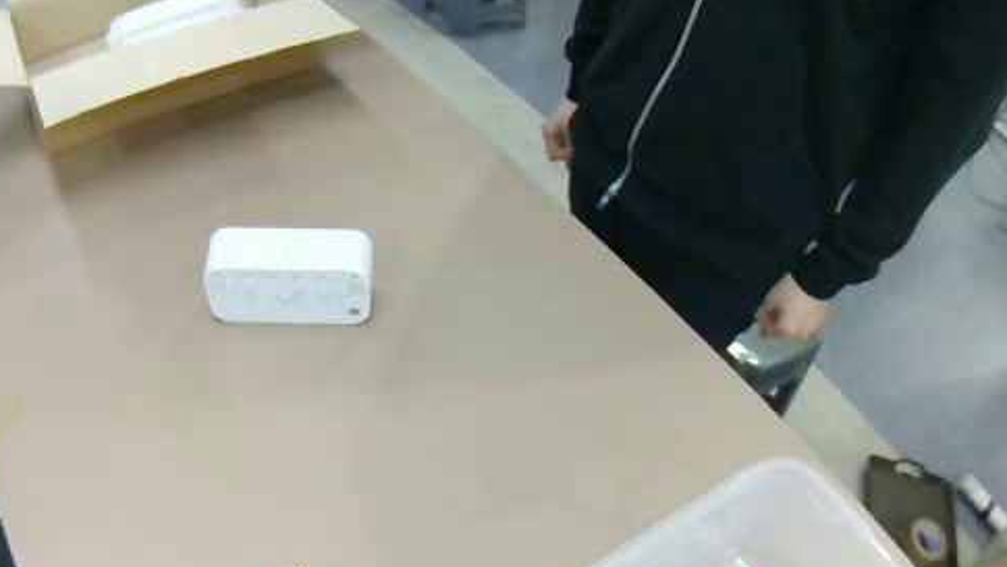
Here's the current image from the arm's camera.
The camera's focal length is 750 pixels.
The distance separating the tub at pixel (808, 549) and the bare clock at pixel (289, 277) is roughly 17.4 in.
